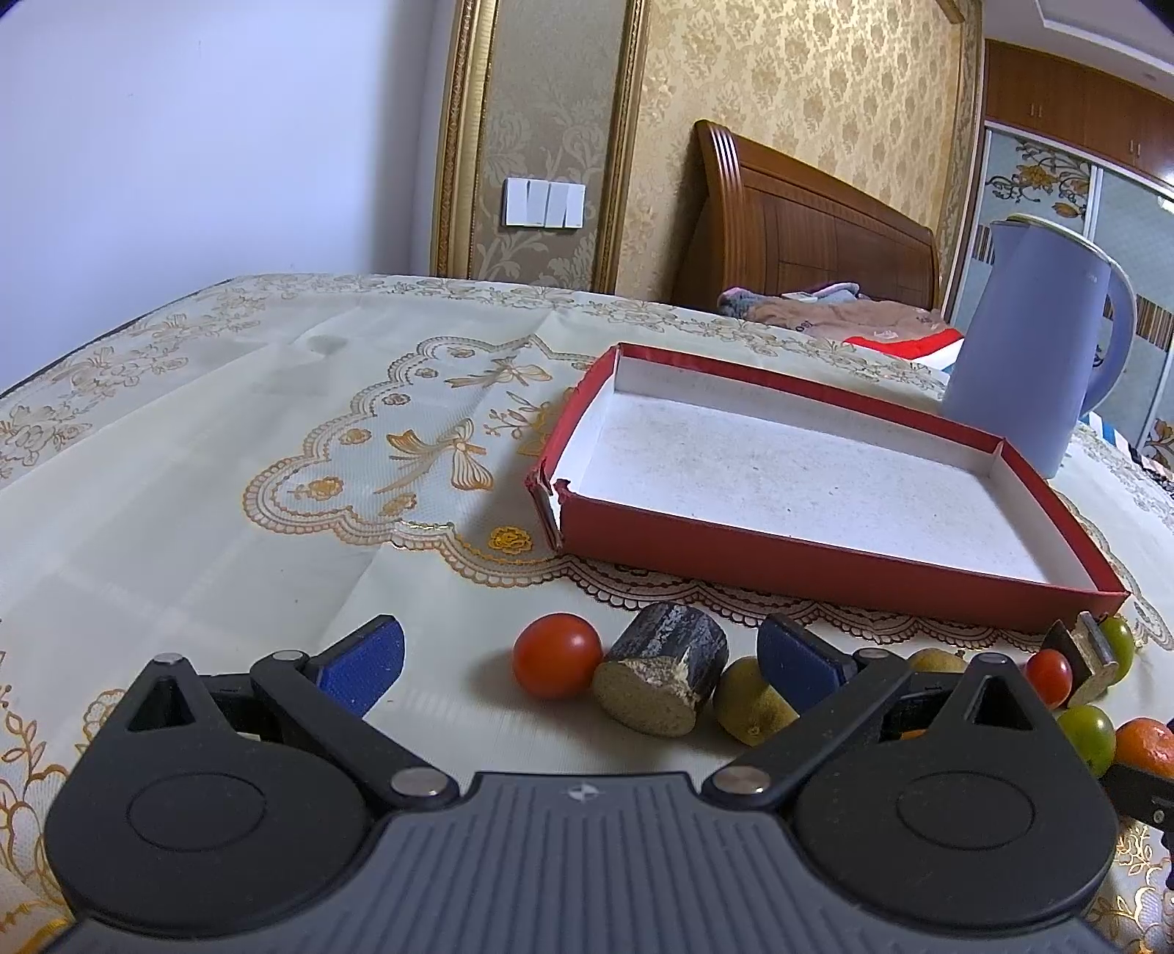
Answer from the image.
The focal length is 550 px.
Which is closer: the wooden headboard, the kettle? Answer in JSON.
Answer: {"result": "kettle"}
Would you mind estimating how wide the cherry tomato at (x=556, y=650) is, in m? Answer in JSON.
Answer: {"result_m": 0.027}
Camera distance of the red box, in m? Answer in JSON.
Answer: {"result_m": 0.298}
